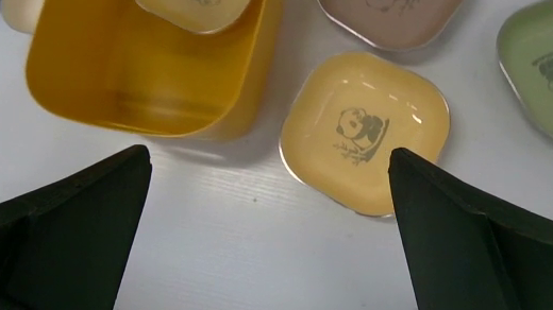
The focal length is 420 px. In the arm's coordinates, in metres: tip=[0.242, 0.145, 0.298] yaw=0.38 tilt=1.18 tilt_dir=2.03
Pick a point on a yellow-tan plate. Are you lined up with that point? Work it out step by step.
Yellow-tan plate: pixel (363, 106)
Where the gripper would land if lowered vertically: (330, 205)
Offset right in the image ≈ 0.036 m
Offset up in the image ≈ 0.099 m
Image right, in the arm's axes = (cos(yaw), sin(yaw)) = (cos(0.38), sin(0.38)) = (0.929, 0.371)
Image up, in the arm's axes = (-sin(yaw), cos(yaw)) = (-0.371, 0.929)
Move = offset right × image right + offset up × image up = 0.036 × (0.929, 0.371) + 0.099 × (-0.371, 0.929) = (-0.003, 0.105) m
New position = tip + move = (0.242, 0.145) + (-0.003, 0.105) = (0.239, 0.250) m
Distance to move = √((-0.003)² + 0.105²) = 0.105 m
Lined up (within 0.02 m)? 0.105 ≥ 0.02, so no
